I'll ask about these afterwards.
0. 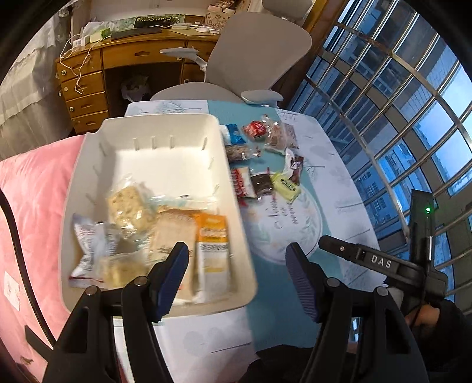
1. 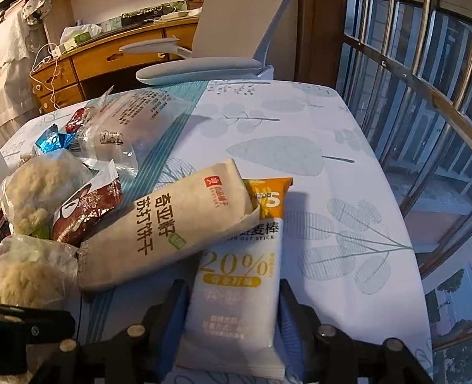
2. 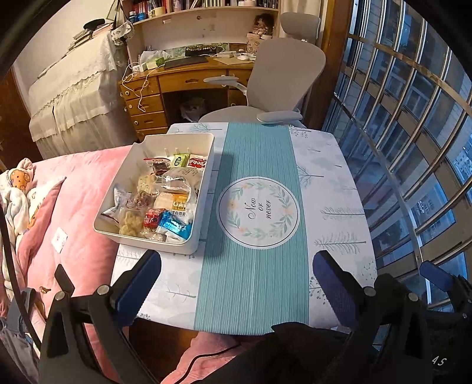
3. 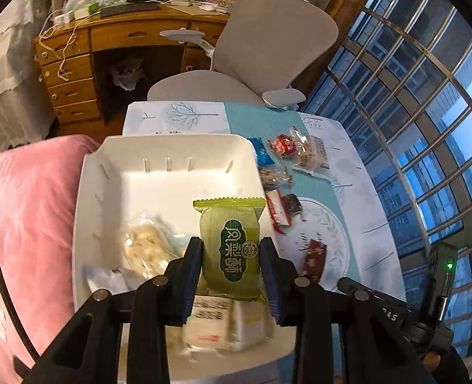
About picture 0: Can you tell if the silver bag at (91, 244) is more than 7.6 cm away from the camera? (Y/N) Y
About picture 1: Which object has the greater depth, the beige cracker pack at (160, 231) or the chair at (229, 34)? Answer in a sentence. That's the chair.
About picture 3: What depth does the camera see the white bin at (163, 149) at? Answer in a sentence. The depth is 29.4 cm.
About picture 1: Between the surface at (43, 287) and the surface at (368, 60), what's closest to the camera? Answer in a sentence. The surface at (43, 287) is closer.
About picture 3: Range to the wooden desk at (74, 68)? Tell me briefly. About 64.3 cm from the camera.
